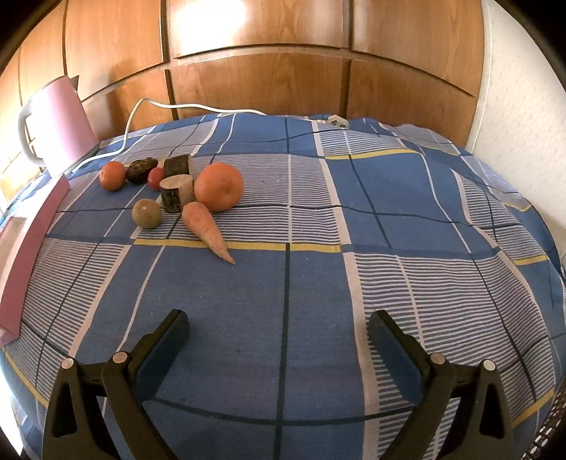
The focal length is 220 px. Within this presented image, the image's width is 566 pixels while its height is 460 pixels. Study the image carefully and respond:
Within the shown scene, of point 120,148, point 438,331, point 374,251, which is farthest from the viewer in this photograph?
point 120,148

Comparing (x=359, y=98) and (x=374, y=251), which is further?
(x=359, y=98)

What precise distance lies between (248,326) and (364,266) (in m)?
0.082

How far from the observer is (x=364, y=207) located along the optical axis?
0.590ft

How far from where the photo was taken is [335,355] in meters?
0.094

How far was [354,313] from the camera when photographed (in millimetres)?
111

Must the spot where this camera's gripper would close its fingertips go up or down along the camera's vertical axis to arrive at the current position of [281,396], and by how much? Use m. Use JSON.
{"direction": "down", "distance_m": 0.030}

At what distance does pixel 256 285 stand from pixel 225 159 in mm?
184

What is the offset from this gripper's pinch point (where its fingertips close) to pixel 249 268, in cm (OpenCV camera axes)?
(-1.9, -2.3, 0.5)

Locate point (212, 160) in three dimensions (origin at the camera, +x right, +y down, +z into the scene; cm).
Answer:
(-8.1, -10.7, 24.5)

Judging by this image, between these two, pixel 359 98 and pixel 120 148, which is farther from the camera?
pixel 359 98

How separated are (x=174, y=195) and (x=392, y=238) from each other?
182 mm

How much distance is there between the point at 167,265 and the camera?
0.134m

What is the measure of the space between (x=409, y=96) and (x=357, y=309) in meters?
0.506

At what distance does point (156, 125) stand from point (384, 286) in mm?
525

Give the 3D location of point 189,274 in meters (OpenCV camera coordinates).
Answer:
(-0.057, 0.017, 0.130)

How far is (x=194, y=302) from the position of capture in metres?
0.116

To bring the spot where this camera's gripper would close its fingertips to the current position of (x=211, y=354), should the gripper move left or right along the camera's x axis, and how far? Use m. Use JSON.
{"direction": "left", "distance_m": 0.034}

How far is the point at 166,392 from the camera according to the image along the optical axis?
0.076m

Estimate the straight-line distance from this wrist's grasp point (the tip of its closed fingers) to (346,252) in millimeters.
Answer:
57

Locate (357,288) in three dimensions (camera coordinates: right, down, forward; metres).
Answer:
(0.047, 0.025, 0.123)

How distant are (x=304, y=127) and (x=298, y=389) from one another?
30.0 centimetres

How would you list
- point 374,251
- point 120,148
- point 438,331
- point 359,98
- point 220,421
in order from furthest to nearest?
point 359,98 → point 120,148 → point 374,251 → point 438,331 → point 220,421

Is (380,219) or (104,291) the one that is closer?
(104,291)

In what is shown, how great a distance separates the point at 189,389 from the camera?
0.080 meters

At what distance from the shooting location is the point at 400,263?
0.447 feet

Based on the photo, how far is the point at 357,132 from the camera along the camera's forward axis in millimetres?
247
